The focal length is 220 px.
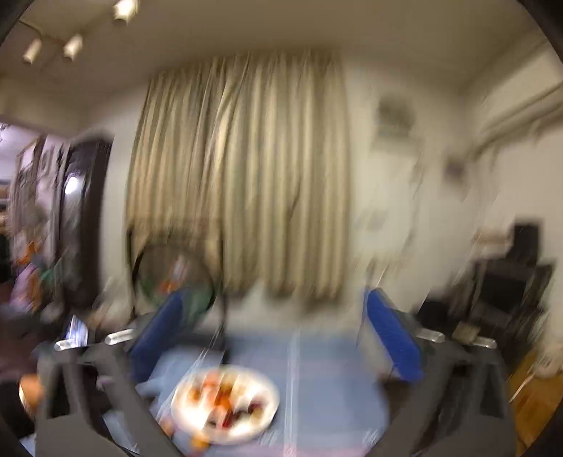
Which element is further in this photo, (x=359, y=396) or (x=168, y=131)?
(x=168, y=131)

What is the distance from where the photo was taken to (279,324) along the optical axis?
4.279 ft

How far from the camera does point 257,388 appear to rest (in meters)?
0.485

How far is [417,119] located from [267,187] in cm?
111.8

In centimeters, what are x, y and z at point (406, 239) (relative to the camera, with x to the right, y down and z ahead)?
(77.1, 6.8, 121.1)

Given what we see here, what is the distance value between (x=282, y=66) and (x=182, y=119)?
30.27 inches

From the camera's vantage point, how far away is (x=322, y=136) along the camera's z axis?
116.5 centimetres

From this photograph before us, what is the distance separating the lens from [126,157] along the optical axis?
4.490 ft

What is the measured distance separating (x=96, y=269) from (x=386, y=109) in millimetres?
2426

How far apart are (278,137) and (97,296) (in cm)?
178.3

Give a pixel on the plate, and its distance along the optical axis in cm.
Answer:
(268, 412), 39.6 cm

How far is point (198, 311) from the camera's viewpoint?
63.9 cm

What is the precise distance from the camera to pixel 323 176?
1.160 m

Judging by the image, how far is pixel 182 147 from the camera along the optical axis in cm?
126.9

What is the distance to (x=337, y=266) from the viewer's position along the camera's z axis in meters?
1.121

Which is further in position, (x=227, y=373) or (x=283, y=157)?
(x=283, y=157)

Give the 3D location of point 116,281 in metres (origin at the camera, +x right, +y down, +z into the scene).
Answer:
(-1.289, 0.421, 1.351)
